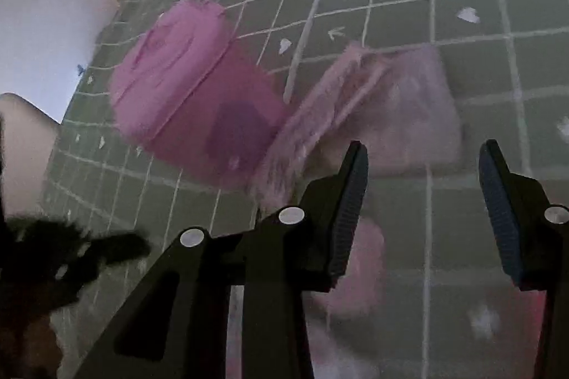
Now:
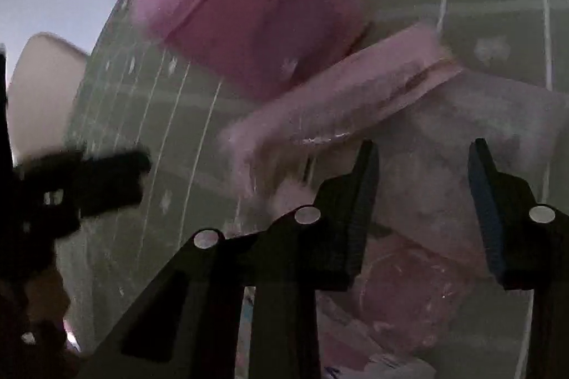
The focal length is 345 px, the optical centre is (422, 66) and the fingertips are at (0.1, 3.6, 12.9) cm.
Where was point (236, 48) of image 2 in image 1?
[194, 149]
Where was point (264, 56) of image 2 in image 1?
[214, 157]
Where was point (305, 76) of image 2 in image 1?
[247, 167]
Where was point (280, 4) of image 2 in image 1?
[225, 116]
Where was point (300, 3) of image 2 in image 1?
[240, 116]
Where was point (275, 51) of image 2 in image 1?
[223, 151]
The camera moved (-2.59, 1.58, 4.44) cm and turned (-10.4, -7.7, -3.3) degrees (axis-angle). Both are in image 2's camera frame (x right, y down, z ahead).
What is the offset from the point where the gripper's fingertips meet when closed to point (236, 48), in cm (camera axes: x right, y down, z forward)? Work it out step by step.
Match in image 1: (194, 149)
Lens distortion: too large to triangulate
Estimated depth ≈ 11.0 cm
Right of the camera ≈ -6.6 cm
Down from the camera ≈ -0.6 cm
From the fingertips = (right, down, depth) - fingertips = (-6.6, -0.6, 11.0) - (0.1, 3.6, 12.9) = (-6.7, -4.2, -1.9) cm
Would the fingertips close on that exact spot? no
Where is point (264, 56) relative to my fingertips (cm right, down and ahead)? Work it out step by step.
Match in image 1: (214, 157)
Lens distortion: too large to triangulate
Estimated depth ≈ 12.2 cm
Right of the camera ≈ -6.1 cm
Down from the camera ≈ -0.4 cm
From the fingertips = (right, down, depth) - fingertips = (-6.1, -0.4, 12.2) - (0.1, 3.6, 12.9) = (-6.2, -4.0, -0.7) cm
Would the fingertips close on that exact spot? no
